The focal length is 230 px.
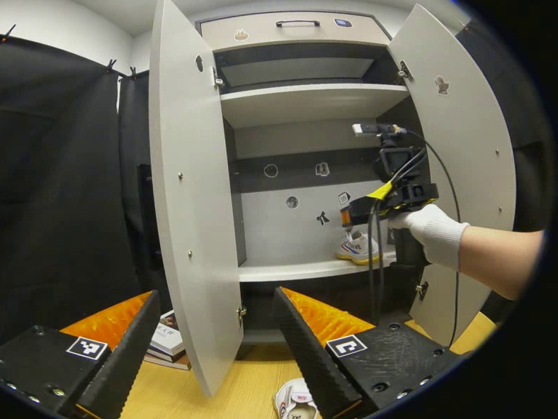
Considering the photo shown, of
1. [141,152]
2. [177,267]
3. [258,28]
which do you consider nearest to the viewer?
[177,267]

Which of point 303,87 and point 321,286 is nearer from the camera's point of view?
point 303,87

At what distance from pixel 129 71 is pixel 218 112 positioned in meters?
1.08

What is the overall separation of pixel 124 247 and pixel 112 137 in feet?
2.00

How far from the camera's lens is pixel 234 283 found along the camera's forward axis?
0.43 meters

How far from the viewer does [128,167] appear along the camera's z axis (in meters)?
0.88

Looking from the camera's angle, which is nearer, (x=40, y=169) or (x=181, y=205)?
(x=181, y=205)

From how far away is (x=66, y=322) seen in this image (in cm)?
48.7

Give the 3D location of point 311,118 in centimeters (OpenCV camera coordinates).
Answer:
(11.7, -32.2, 67.2)

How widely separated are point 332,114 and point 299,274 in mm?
530

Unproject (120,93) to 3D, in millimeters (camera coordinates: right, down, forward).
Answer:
(-814, -718, 846)

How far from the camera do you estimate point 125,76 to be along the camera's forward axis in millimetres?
842

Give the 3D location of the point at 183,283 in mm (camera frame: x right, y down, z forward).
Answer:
(-99, 94, 221)

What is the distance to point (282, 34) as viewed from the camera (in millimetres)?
413

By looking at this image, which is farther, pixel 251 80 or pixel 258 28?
pixel 251 80

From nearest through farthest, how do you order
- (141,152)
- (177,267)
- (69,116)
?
1. (177,267)
2. (69,116)
3. (141,152)

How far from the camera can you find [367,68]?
584mm

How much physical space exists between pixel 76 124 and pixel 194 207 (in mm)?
896

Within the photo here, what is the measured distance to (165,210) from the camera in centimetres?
19.9

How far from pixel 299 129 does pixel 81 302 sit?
1.14m

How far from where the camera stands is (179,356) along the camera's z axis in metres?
0.47

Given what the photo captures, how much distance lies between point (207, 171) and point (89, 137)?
82.7cm

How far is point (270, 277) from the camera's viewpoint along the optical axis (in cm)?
45.7
